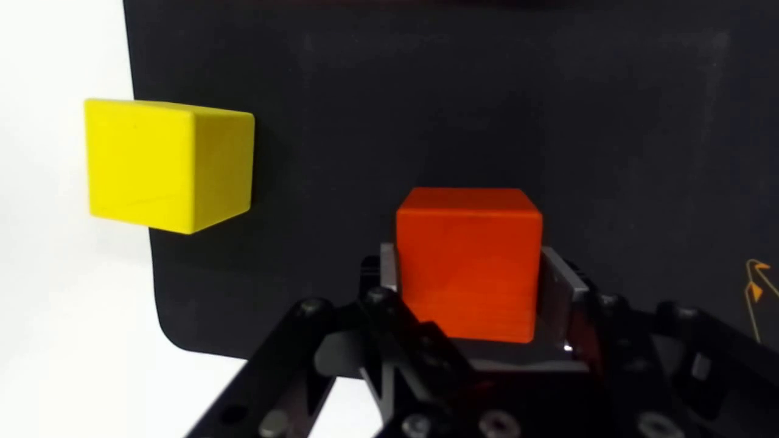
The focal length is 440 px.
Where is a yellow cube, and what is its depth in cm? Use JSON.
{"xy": [157, 165], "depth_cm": 17.7}
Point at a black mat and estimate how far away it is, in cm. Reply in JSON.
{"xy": [341, 98], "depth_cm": 21.0}
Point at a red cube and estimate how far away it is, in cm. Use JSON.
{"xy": [467, 261], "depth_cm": 15.9}
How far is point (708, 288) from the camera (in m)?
0.200
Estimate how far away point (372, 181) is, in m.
0.216
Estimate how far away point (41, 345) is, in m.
0.284
